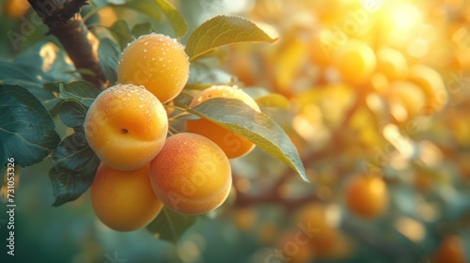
Please tell me the depth of the apricot at pixel 126,127 as seen from the camera. In cm, please. A rough figure will do. 38 cm
For my depth test, please say which of the apricot cluster at pixel 148,143 and pixel 159,224 is the farther object. Pixel 159,224
I need to know which of the green leaf at pixel 252,129 and pixel 13,69 is farther from the camera. Pixel 13,69
Depth reading at pixel 83,37? In cm, please. A rough figure will do. 43 cm
